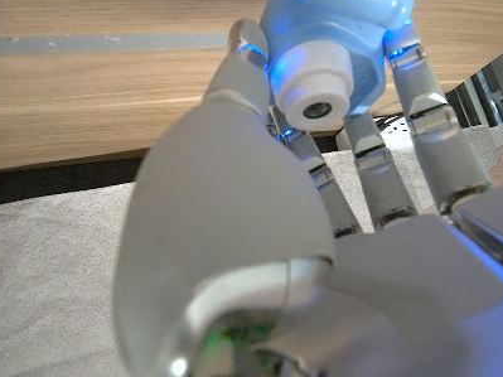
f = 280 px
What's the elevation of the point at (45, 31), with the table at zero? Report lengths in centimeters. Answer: 0.0
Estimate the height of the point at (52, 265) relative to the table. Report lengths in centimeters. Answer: 14.6
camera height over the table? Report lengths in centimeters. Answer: 18.3
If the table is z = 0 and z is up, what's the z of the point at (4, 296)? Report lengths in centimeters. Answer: 17.2
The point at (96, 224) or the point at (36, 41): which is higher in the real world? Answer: point at (96, 224)
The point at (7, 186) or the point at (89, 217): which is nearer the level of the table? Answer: point at (7, 186)
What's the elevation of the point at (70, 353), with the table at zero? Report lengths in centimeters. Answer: 24.7
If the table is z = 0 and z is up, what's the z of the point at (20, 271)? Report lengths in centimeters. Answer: 14.7
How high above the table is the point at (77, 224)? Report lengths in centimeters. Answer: 10.1
